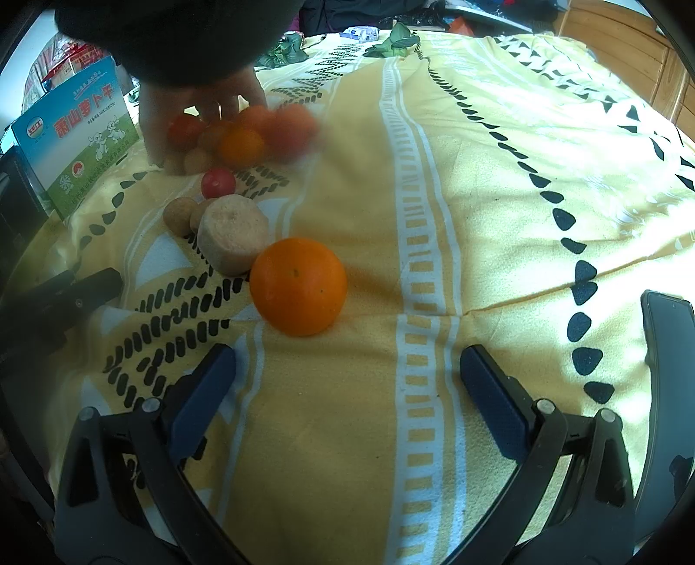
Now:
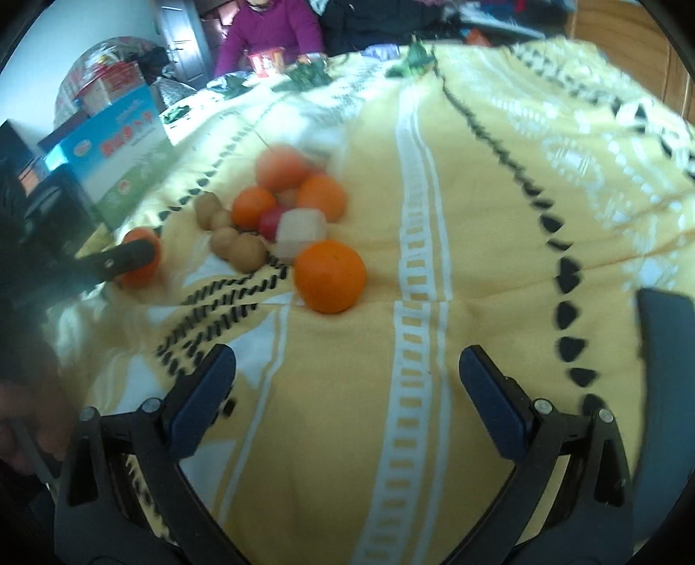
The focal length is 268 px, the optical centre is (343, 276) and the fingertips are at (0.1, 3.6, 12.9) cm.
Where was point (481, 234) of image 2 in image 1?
[491, 228]
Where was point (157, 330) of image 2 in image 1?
[108, 344]
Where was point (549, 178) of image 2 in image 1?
[551, 169]
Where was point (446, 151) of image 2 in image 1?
[439, 130]
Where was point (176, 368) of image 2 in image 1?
[133, 398]
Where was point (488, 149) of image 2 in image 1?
[484, 132]
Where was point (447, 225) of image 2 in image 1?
[451, 214]
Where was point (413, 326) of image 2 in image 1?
[418, 344]
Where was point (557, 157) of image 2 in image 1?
[555, 147]
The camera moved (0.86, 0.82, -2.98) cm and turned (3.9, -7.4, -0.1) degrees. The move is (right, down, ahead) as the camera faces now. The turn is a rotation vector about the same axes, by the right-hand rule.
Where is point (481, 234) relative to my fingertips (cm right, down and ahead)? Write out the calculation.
Same point in image 1: (491, 228)
Lens distortion: large, but it mostly cancels out here
Without the rotation = (491, 228) rotated by (-3.9, 7.4, 0.1) degrees = (538, 244)
Shift in x = 538 - 481 = 57 px
Pixels from centre = 538 - 343 = 195 px
Depth = (focal length * move right - pixels from centre * move ahead) / shift = (268 * 0.86 - 195 * (-2.98)) / 57 = (230.48 - (-581.1)) / 57 = 811.58 / 57 = 14.2 cm
Right of the camera ~ 8.2 cm
Down from the camera ~ -2.5 cm
Offset = (right, down, depth) - fingertips = (8.2, -2.5, 14.2) - (0.1, 3.6, 12.9) = (8.1, -6.1, 1.3) cm
Between the fingers? no
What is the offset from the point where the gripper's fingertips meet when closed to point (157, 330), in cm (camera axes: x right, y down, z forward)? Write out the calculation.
Same point in image 1: (108, 344)
Lens distortion: too large to triangulate
Estimated depth ~ 12.6 cm
Right of the camera ~ -10.8 cm
Down from the camera ~ 3.2 cm
Offset = (right, down, depth) - fingertips = (-10.8, 3.2, 12.6) - (0.1, 3.6, 12.9) = (-10.9, -0.4, -0.3) cm
Between the fingers? no
